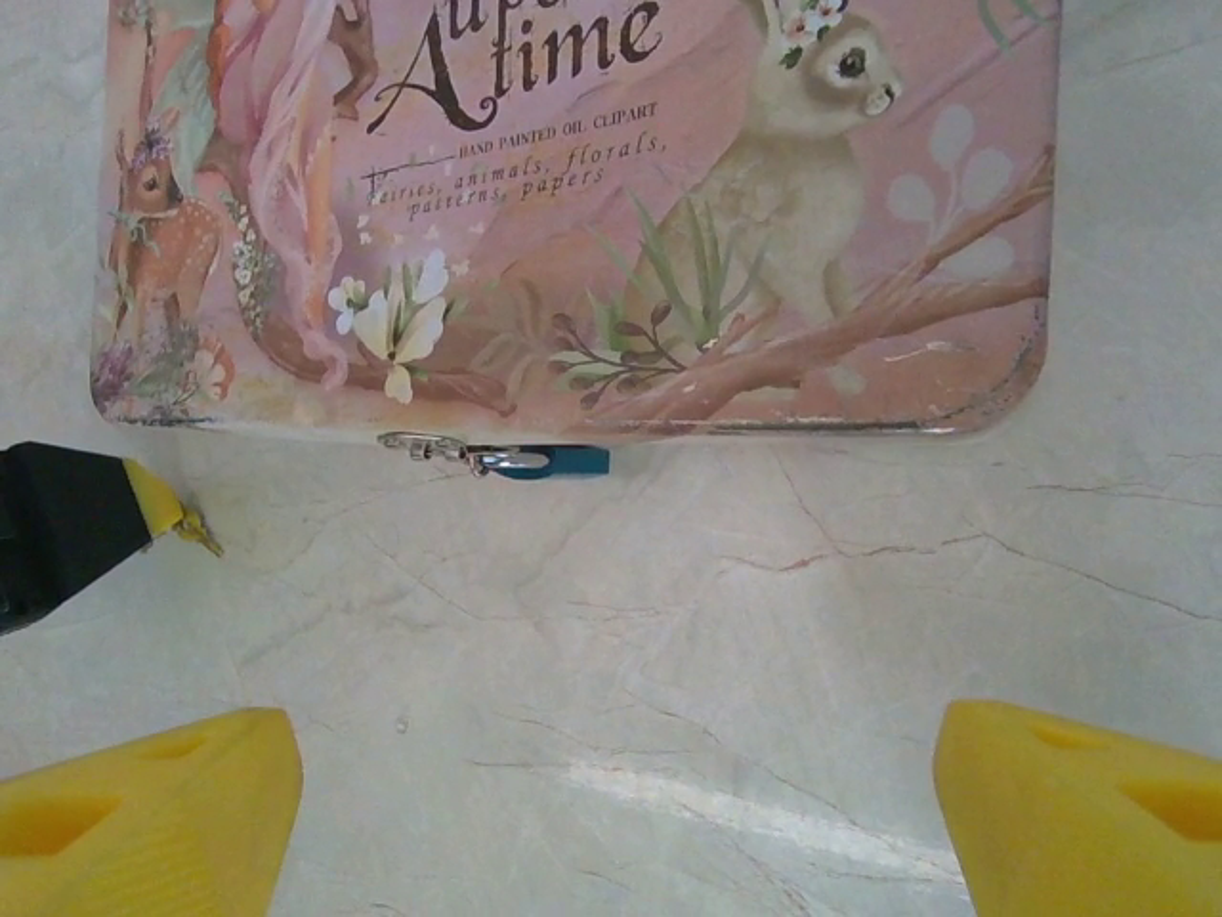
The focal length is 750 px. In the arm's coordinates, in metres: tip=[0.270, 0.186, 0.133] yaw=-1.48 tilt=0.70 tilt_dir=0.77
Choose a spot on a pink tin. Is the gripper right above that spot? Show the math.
Pink tin: pixel (575, 213)
Where the gripper would land: (826, 618)
Gap right in the image ~ -0.025 m
Gap up in the image ~ 0.085 m
Image right, in the arm's axes = (cos(yaw), sin(yaw)) = (cos(-1.48), sin(-1.48)) = (0.091, -0.996)
Image up, in the arm's axes = (-sin(yaw), cos(yaw)) = (0.996, 0.091)
Move = gap right * image right + gap up * image up = -0.025 * (0.091, -0.996) + 0.085 * (0.996, 0.091) = (0.082, 0.033) m
New position = tip + move = (0.270, 0.186) + (0.082, 0.033) = (0.352, 0.219) m
Length of the move = sqrt(0.082**2 + 0.033**2) = 0.088 m
Lined up (within 0.02 m)? 0.088 >= 0.02, so no
